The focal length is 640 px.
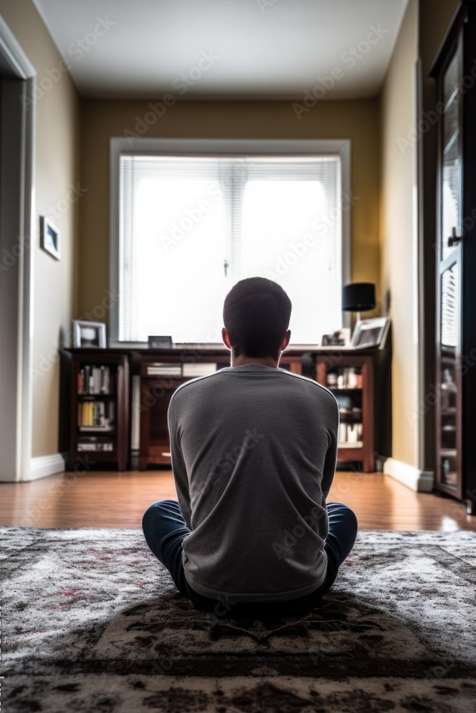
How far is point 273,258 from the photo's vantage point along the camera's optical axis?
214 inches

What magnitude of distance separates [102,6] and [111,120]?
4.10 feet

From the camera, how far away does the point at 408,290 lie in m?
4.12

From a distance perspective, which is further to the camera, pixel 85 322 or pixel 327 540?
pixel 85 322

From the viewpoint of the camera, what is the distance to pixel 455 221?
3.02 metres

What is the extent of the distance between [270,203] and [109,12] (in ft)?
6.22

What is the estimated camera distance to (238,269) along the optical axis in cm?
542

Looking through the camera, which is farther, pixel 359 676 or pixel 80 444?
pixel 80 444

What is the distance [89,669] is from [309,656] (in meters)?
0.36

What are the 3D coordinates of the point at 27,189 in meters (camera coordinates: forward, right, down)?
(3.98, -1.30, -1.03)

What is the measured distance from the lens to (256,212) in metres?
5.48

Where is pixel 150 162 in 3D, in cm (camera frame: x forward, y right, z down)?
(547, -74, -165)

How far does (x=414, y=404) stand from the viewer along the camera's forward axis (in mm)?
3800

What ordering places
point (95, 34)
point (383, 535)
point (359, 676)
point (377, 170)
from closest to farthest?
point (359, 676)
point (383, 535)
point (95, 34)
point (377, 170)

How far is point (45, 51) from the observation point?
4417 mm

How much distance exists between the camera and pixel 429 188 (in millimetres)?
3688

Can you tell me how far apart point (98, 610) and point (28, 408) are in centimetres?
281

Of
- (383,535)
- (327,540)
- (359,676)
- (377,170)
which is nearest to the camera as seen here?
(359,676)

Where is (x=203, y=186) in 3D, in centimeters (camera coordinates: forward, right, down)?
(549, -30, -145)

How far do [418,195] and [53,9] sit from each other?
2.68m

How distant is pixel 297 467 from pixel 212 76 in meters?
4.58

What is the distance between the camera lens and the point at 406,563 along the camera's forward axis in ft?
5.69

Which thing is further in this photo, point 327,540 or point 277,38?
point 277,38
